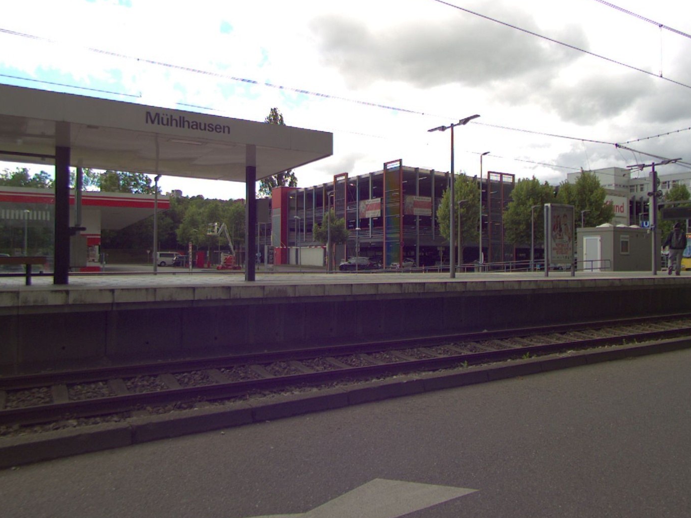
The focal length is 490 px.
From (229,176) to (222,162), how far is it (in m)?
1.82

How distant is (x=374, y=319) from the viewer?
10386 millimetres

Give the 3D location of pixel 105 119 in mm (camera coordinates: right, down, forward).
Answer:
(-3628, -2032, 7136)

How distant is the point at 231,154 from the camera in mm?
9600

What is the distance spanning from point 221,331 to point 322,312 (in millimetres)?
2080

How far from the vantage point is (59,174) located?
8.46 meters

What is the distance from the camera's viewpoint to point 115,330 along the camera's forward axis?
7.47 meters

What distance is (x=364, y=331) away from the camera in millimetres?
10178

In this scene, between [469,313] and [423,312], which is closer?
[423,312]

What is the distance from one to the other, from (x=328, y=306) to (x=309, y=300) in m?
0.48

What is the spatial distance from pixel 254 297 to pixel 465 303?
226 inches

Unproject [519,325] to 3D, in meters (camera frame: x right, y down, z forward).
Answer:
(3.64, 1.35, 10.89)

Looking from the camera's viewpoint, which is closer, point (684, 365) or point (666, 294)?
point (684, 365)

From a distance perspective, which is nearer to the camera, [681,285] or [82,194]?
[681,285]

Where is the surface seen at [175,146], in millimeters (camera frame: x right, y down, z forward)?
(-3124, -1974, 8793)

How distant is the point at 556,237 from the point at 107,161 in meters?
13.8

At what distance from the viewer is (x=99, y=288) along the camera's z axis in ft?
22.2

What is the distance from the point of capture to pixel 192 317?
8.21m

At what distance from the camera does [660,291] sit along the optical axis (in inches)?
678

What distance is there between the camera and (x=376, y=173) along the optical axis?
60.0 metres

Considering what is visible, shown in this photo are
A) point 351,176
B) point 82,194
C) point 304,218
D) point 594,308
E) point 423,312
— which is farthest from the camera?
point 304,218

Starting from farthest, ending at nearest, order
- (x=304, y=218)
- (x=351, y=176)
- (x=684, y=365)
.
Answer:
1. (x=304, y=218)
2. (x=351, y=176)
3. (x=684, y=365)

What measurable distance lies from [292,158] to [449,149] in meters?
5.83
